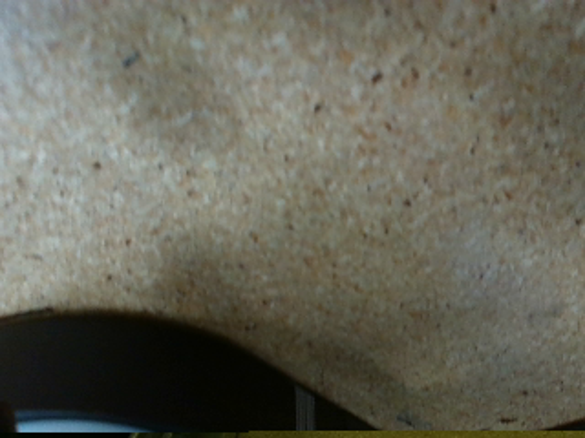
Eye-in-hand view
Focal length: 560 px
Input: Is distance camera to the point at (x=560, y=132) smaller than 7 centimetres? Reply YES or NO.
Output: NO.
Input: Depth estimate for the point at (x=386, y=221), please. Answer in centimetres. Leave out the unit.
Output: 13.0
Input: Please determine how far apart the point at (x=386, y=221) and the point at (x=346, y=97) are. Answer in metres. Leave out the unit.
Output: 0.036
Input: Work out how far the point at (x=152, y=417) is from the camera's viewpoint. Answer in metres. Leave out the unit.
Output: 0.136
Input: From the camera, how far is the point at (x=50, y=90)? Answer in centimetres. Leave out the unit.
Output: 10.3
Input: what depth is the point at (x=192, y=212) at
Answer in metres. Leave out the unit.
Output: 0.126
